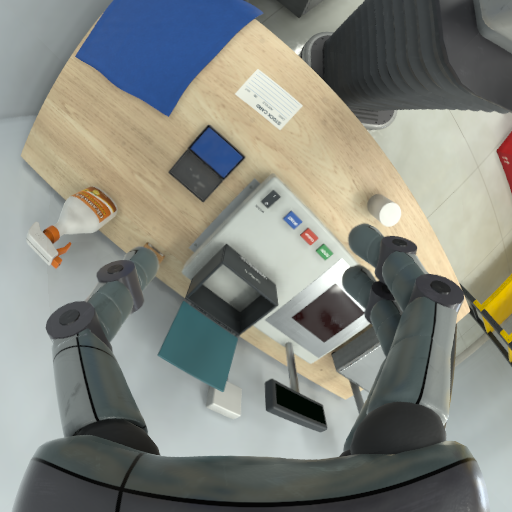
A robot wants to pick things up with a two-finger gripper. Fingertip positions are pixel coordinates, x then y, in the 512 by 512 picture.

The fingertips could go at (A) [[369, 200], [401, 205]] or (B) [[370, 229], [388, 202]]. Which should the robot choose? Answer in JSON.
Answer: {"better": "A", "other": "finger_hits_object"}

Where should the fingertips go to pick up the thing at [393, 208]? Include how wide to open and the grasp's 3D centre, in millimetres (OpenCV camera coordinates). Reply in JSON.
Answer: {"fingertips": [[375, 223], [393, 197]], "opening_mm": 78, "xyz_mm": [302, -107, 568]}

